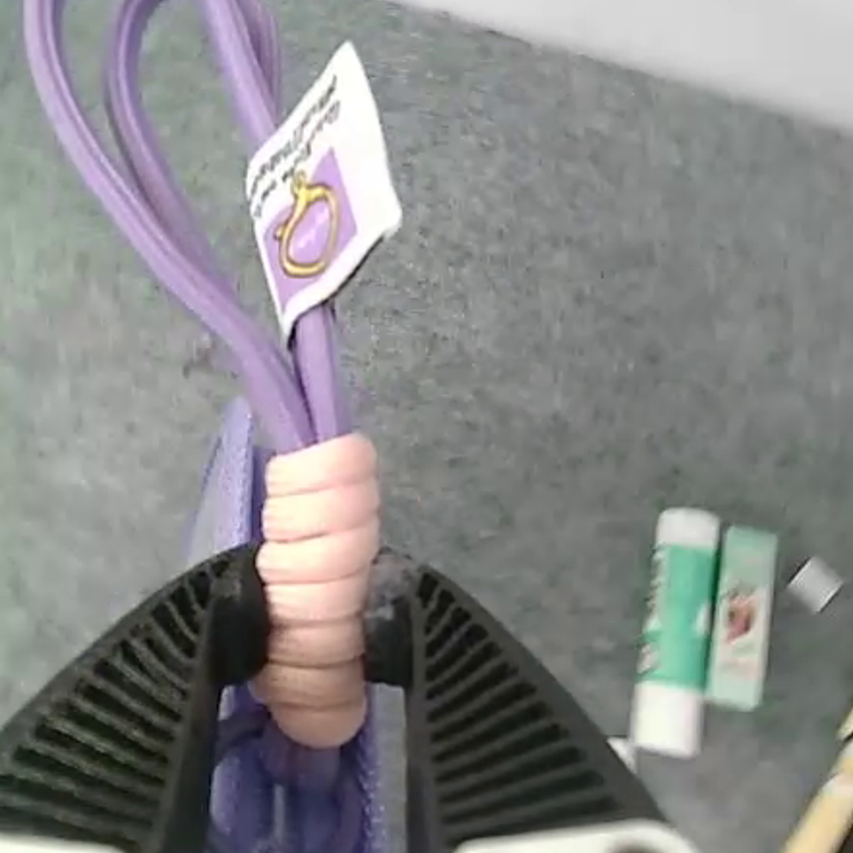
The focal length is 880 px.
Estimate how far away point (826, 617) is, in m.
0.294
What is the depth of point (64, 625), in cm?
33.1
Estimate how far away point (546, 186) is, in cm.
34.8
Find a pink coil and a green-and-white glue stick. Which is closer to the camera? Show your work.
Pink coil: at (314, 567), depth: about 11.5 cm
Green-and-white glue stick: at (676, 629), depth: about 28.6 cm
Comparison: 11.5 < 28.6
Closer to the camera: pink coil
